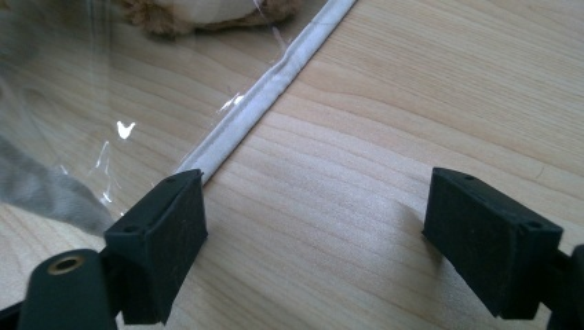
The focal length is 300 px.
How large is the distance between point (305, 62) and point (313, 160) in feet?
0.176

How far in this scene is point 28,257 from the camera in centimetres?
9.9

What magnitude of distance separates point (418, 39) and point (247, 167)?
11.0 cm

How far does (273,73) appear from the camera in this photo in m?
0.139

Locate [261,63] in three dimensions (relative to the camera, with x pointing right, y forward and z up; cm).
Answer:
(-1.5, 14.5, 4.9)

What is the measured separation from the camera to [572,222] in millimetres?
105

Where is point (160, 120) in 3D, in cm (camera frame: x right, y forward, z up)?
(-5.6, 12.8, 1.9)

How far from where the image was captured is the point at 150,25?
0.156 metres

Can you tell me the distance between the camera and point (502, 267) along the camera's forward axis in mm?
62

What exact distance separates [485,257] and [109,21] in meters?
0.197

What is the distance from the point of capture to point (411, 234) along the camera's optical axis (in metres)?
0.103

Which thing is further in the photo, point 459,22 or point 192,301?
point 459,22

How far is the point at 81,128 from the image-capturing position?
126 millimetres

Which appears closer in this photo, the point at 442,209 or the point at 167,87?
the point at 442,209

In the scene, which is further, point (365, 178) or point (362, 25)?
point (362, 25)

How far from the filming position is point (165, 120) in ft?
0.421

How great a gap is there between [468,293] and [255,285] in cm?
6.8
